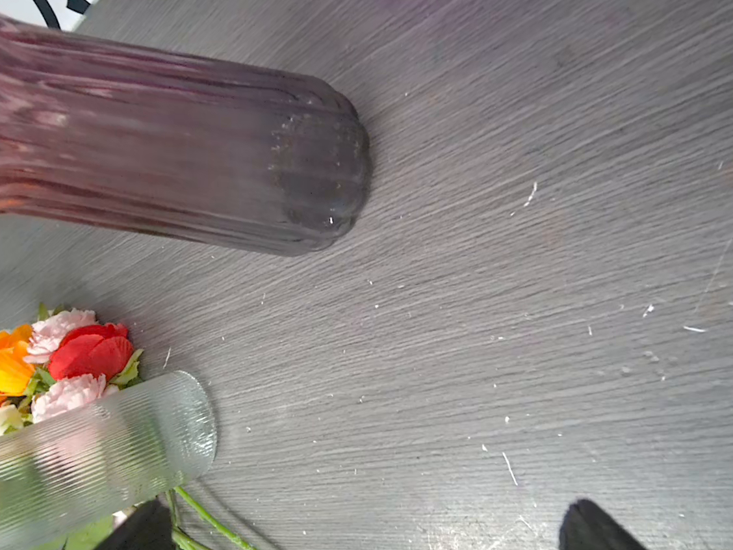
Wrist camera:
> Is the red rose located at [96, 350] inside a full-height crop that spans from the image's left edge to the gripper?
Yes
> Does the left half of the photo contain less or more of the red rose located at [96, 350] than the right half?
More
